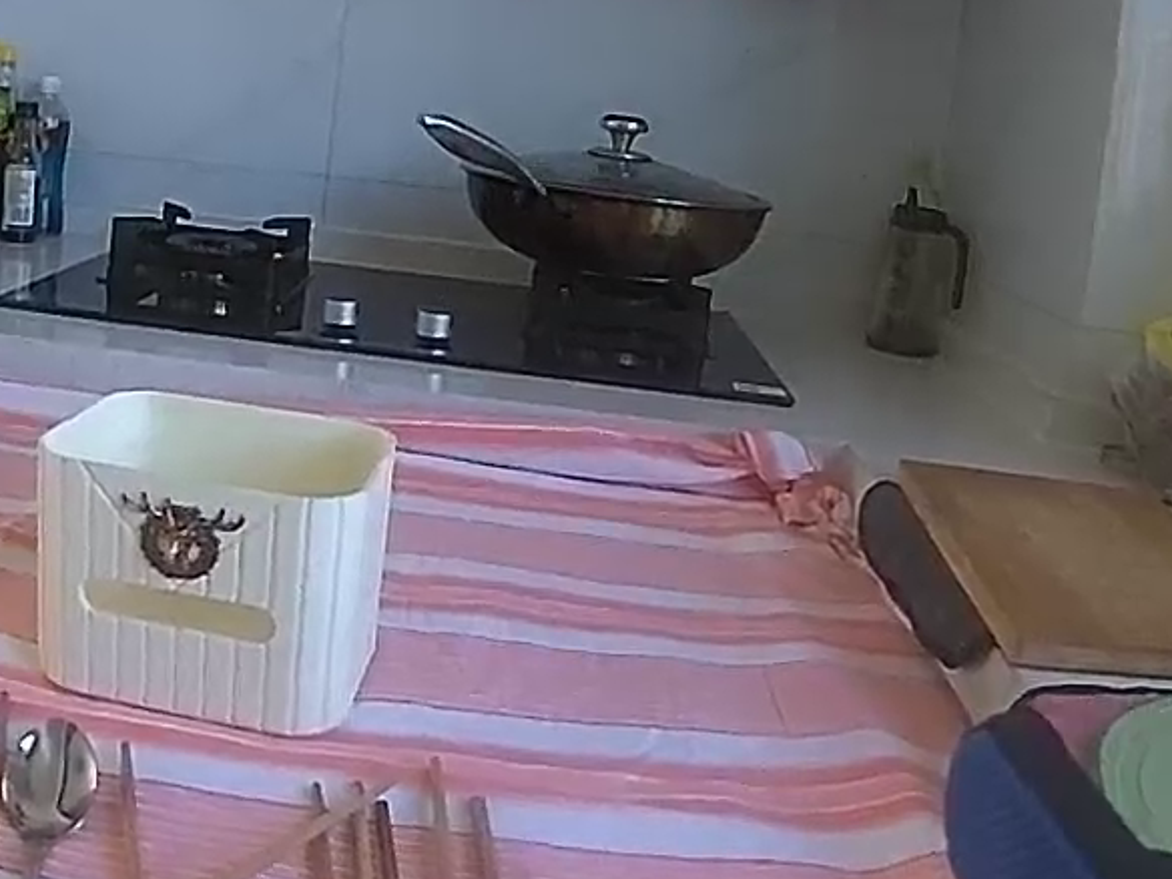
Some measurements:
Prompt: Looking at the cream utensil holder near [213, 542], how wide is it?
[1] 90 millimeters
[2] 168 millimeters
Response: [2] 168 millimeters

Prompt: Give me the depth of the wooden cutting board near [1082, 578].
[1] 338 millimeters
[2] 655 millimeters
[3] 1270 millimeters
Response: [2] 655 millimeters

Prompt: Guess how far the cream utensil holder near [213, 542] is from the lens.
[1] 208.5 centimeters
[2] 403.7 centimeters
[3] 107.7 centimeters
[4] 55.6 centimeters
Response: [4] 55.6 centimeters

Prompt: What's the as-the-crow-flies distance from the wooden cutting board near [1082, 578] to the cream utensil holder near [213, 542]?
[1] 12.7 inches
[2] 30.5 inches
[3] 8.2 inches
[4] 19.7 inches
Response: [4] 19.7 inches

